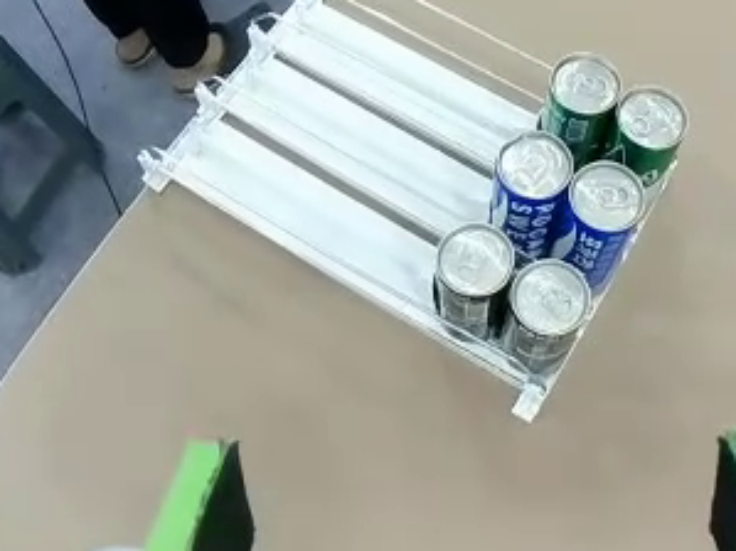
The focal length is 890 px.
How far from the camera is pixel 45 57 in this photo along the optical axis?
75.20 inches

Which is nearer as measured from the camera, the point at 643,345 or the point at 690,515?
the point at 690,515

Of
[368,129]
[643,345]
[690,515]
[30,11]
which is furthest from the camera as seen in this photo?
[30,11]

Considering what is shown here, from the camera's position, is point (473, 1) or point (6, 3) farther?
point (6, 3)

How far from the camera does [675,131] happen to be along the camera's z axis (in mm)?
578

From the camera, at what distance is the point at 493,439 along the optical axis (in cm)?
65.6

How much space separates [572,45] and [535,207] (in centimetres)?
26.3

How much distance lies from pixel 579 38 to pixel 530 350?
0.33 metres

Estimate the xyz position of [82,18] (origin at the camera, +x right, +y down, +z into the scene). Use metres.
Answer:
(-0.680, -0.580, 1.941)

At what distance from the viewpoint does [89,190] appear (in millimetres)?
1770

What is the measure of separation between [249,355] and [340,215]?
0.446 feet

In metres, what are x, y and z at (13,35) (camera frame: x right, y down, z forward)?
(-0.853, -0.541, 1.936)

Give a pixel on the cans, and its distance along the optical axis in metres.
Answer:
(572, 207), 0.561 metres

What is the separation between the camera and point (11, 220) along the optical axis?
160.5cm

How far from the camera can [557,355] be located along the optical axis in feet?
1.99

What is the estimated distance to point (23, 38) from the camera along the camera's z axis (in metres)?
1.93

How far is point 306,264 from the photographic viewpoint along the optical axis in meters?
0.71

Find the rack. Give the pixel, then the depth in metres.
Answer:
(338, 111), 0.756 metres

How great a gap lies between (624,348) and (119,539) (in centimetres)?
41.9
